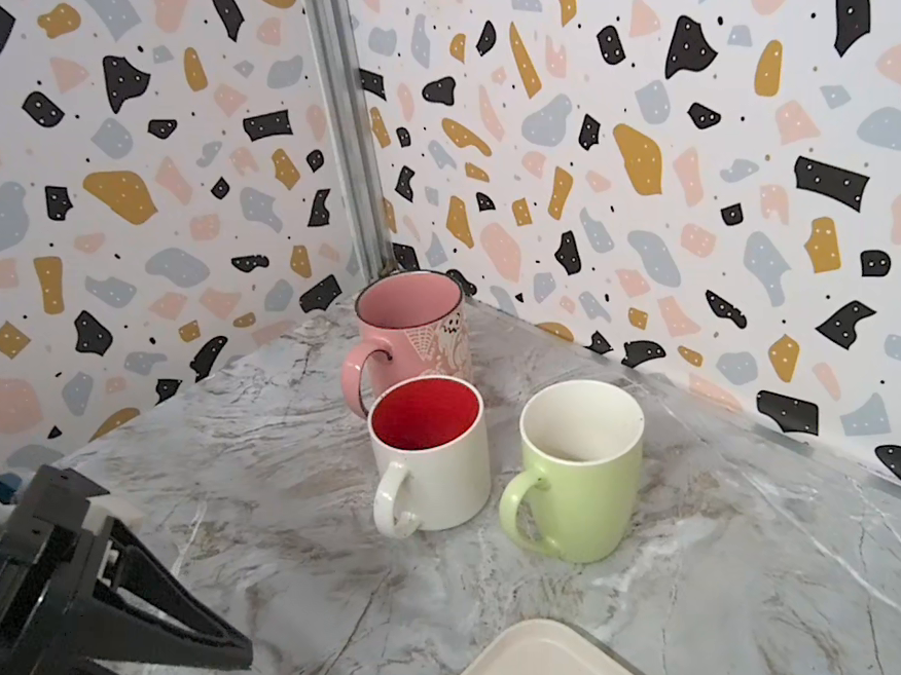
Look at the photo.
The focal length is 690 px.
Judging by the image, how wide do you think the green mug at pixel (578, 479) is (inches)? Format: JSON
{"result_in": 3.1}
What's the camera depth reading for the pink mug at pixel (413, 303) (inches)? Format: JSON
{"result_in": 22.9}
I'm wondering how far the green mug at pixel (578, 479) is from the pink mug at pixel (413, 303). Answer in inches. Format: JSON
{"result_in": 9.2}
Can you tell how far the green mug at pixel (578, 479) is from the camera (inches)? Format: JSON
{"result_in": 17.1}
